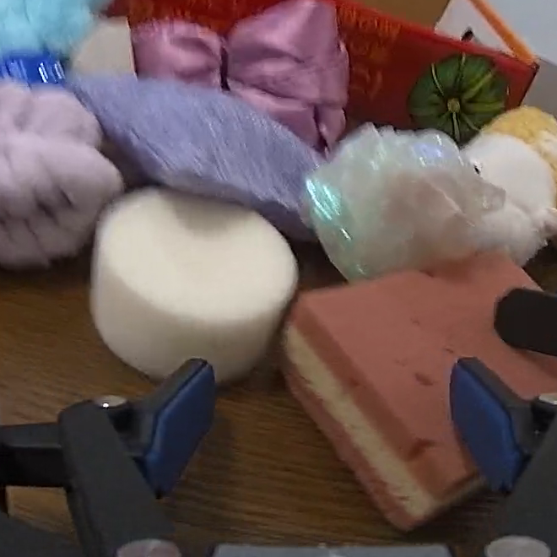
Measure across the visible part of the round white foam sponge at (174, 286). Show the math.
Physical size ≈ 5.7 cm
Edge pixels: (92, 269), (285, 310)
Apparent size = sqrt((285 - 92)^2 + (310 - 269)^2) = 197 px
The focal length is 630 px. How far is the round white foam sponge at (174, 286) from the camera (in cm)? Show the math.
Depth = focal length * physical size / apparent size = 630 * 5.7 / 197 = 18.2 cm
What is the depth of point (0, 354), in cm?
16.0
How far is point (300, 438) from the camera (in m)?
0.177
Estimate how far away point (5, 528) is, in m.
0.057
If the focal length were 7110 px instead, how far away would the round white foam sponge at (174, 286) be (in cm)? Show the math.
Depth = focal length * physical size / apparent size = 7110 * 5.7 / 197 = 205.7 cm
